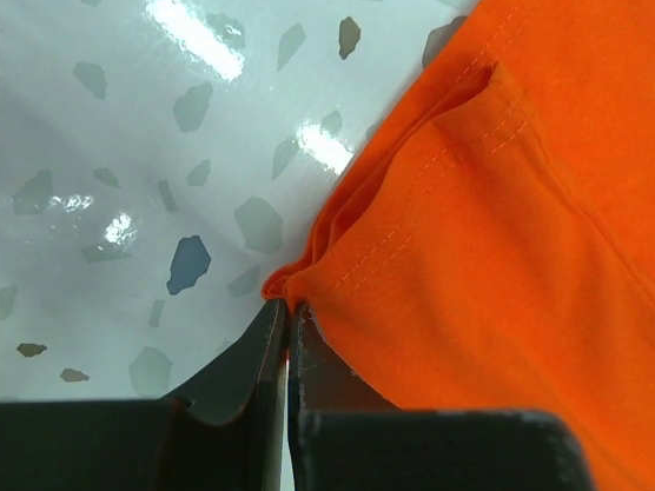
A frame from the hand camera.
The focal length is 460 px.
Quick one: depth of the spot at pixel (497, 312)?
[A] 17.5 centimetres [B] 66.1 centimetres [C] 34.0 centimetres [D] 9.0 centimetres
A
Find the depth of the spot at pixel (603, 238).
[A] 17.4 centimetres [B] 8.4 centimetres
A
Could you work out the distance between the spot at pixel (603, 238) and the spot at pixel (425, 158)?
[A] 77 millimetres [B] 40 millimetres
A
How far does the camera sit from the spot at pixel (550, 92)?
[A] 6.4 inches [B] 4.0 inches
A
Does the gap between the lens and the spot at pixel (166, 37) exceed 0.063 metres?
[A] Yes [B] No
A
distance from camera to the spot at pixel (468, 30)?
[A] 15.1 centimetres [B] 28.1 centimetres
A
